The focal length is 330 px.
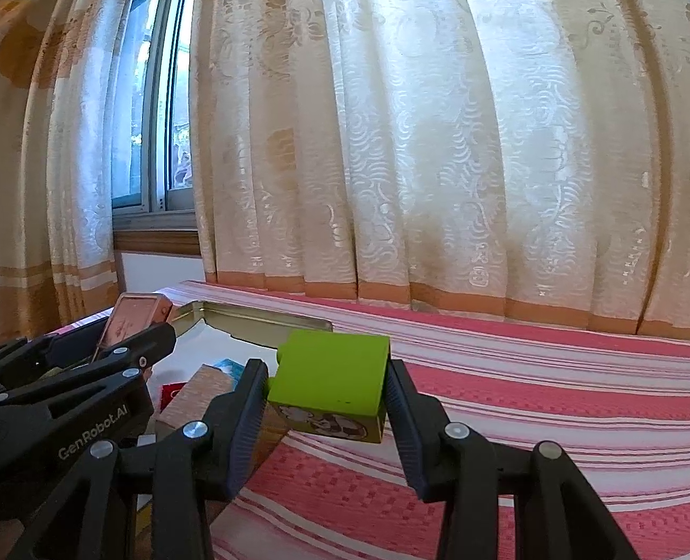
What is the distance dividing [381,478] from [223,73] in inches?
25.61

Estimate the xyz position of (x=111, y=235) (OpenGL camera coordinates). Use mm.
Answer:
(-693, 137, -783)

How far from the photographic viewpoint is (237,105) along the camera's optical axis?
500 millimetres

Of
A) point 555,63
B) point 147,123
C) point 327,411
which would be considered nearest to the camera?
point 327,411

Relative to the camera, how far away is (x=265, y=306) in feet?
1.722

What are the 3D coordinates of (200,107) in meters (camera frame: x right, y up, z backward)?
(-0.283, 0.348, -0.537)

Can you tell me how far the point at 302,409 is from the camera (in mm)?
98

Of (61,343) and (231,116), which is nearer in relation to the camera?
(61,343)

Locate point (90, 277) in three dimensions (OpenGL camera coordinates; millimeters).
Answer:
(-723, 11, -725)

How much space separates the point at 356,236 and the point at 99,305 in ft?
2.593

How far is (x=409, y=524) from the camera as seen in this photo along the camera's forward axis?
15.6cm

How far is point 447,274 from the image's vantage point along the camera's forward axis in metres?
0.487

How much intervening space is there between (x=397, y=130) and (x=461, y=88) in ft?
0.438

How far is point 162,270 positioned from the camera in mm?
777

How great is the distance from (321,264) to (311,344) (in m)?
0.440

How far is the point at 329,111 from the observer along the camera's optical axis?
464mm

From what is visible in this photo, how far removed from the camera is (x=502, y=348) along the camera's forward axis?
0.384 metres

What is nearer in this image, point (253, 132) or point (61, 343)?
point (61, 343)

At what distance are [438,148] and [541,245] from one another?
0.690 ft

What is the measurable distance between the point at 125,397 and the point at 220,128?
1.870 feet

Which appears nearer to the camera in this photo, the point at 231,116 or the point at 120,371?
the point at 120,371

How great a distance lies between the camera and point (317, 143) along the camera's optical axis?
18.91 inches

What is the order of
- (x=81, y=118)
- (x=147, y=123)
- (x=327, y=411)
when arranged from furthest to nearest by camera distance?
(x=147, y=123)
(x=81, y=118)
(x=327, y=411)
